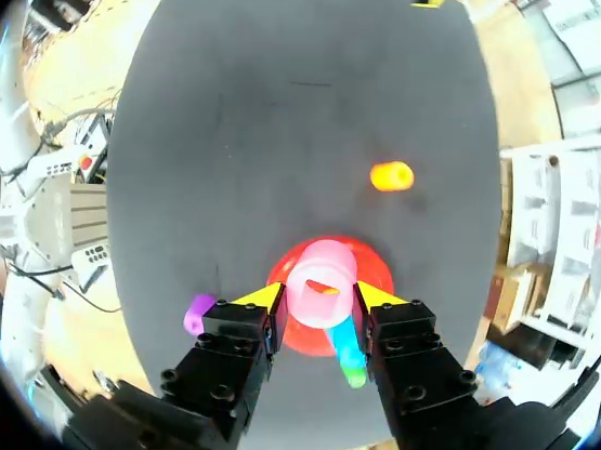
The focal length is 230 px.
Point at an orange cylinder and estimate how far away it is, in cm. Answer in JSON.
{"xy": [391, 176], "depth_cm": 25.1}
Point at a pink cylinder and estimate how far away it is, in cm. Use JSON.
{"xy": [326, 263], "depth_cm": 12.6}
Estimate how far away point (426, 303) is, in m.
0.321
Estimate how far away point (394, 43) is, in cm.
28.9
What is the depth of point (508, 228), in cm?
122.6
